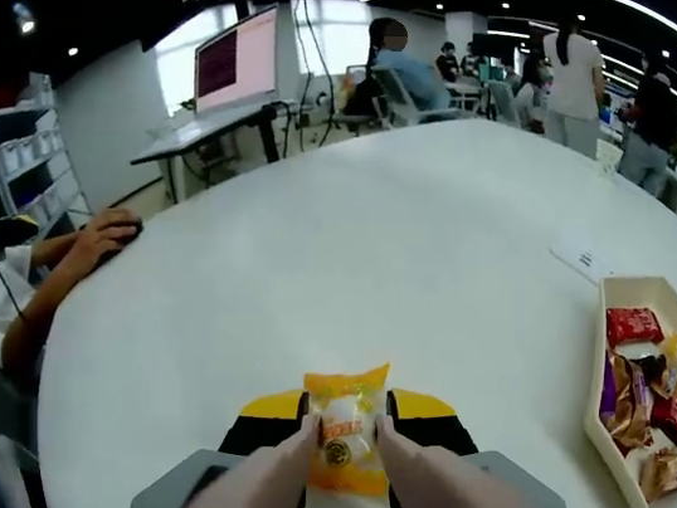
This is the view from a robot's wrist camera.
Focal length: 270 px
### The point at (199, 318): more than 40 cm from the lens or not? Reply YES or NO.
NO

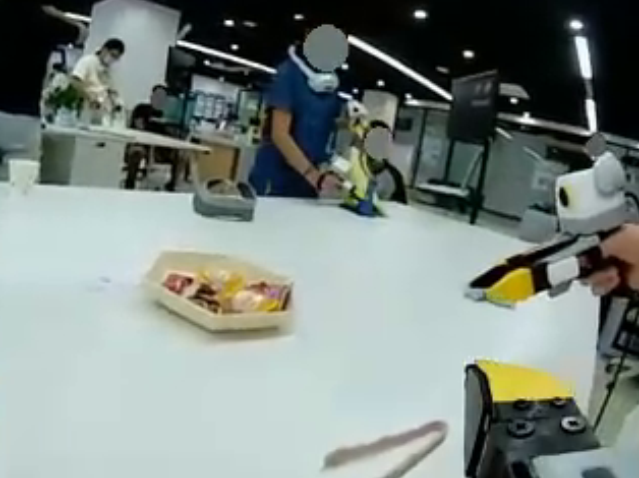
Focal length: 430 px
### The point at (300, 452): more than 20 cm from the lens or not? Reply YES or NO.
YES

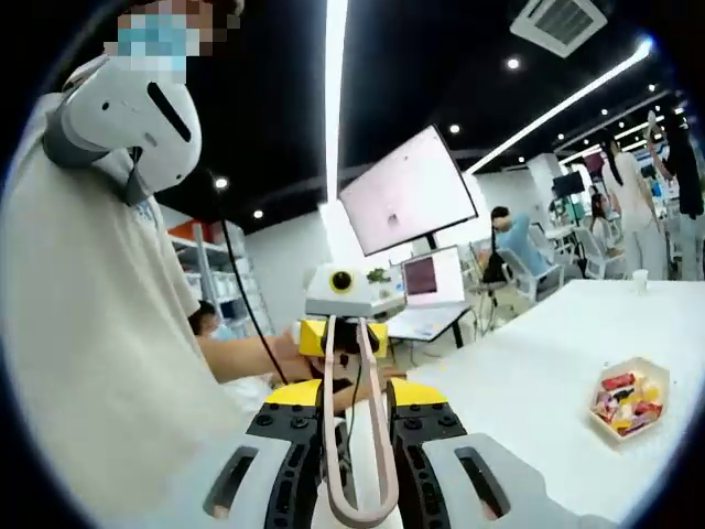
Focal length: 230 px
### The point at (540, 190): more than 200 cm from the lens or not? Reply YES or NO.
YES

